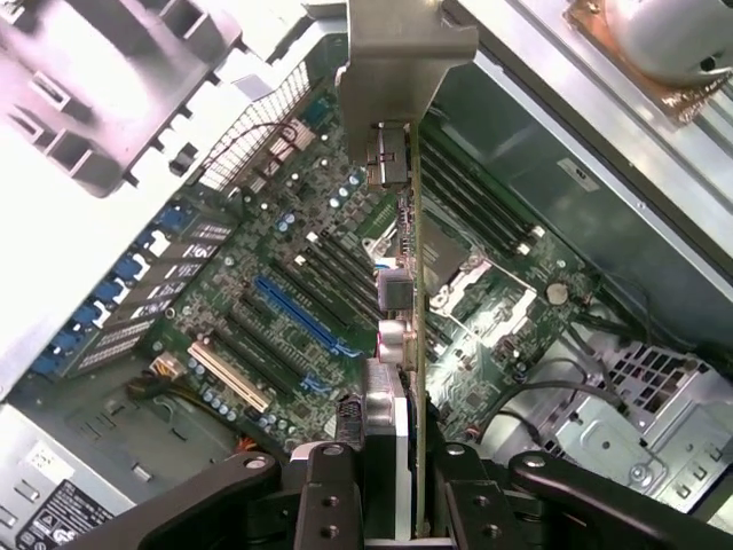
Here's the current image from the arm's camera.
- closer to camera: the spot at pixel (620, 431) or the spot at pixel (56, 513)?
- the spot at pixel (56, 513)
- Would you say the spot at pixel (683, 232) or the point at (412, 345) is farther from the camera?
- the spot at pixel (683, 232)
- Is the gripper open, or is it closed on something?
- Closed on a circuit card
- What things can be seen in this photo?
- Gripper, circuit card, motherboard, expansion slots, cables, computer case
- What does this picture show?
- A black gripper holds a circuit card with a metal bracket above the green motherboard of an open computer case.
